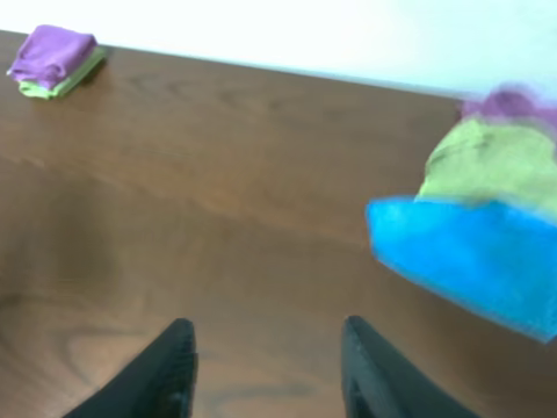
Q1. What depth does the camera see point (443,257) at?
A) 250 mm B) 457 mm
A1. B

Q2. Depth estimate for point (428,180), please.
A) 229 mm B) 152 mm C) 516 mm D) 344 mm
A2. C

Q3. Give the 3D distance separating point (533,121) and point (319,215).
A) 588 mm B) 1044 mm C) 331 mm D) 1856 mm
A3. C

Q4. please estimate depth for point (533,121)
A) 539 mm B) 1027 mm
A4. A

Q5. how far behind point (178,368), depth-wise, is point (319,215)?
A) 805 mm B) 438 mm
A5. B

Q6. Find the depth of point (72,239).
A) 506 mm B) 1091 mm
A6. A

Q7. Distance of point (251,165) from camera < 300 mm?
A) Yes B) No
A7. B

